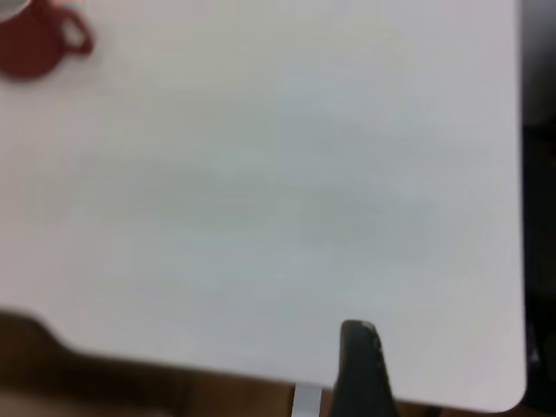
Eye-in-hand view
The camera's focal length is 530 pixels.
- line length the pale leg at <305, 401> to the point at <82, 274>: 23.5 centimetres.
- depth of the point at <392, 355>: 48.0 centimetres.
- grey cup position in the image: Not found.
